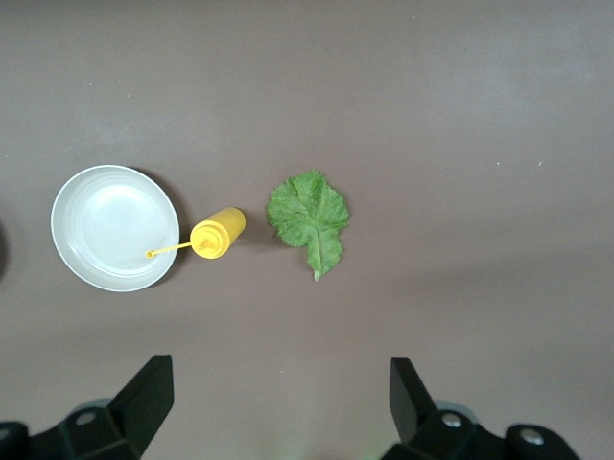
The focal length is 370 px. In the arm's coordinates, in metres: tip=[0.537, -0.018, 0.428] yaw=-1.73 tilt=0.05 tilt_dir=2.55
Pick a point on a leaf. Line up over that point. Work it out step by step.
Leaf: at (308, 213)
Going straight down, the gripper lands at: (304, 228)
Gap right in the picture ≈ 0.005 m
Gap up in the picture ≈ 0.023 m
Picture right, in the arm's axes = (cos(yaw), sin(yaw)) = (cos(-1.73), sin(-1.73)) = (-0.159, -0.987)
Picture up, in the arm's axes = (-sin(yaw), cos(yaw)) = (0.987, -0.159)
Move = gap right · picture right + gap up · picture up = 0.005 · (-0.159, -0.987) + 0.023 · (0.987, -0.159) = (0.022, -0.009) m
Target = tip + move = (0.537, -0.018) + (0.022, -0.009) = (0.559, -0.027) m
Length of the move = √(0.022² + (-0.009)²) = 0.024 m
Lined up already (within 0.02 m)? 0.024 ≥ 0.02, so no
